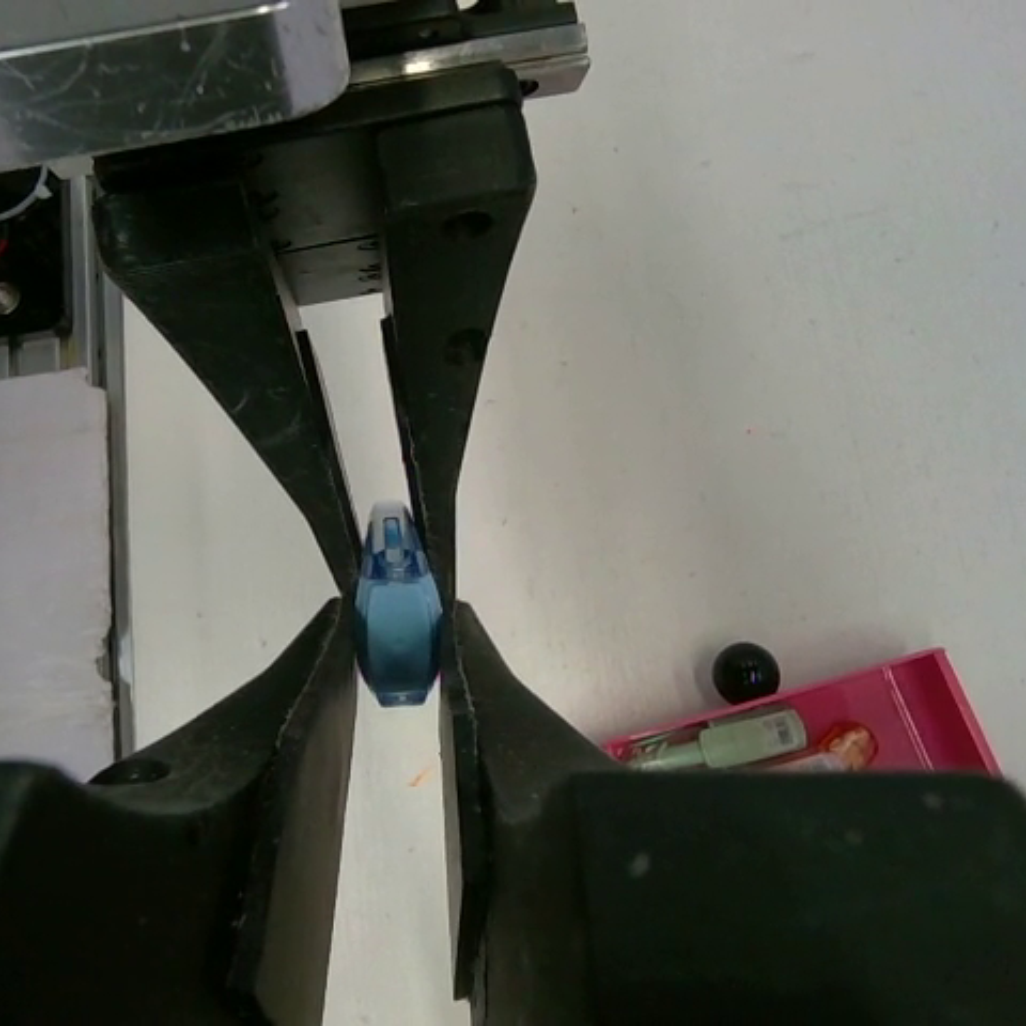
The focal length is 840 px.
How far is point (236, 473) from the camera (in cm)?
45.2
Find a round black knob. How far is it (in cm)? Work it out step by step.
Location: (742, 667)
Endpoints: (715, 681), (774, 662)
Size in the image = √((774 - 715)² + (681 - 662)²) = 62 px
True size ≈ 2.8 cm
Distance from the camera = focal length × true size / size in the image = 840 × 2.8 / 62 = 37.9 cm
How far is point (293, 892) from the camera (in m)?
0.08
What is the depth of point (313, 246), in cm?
15.4
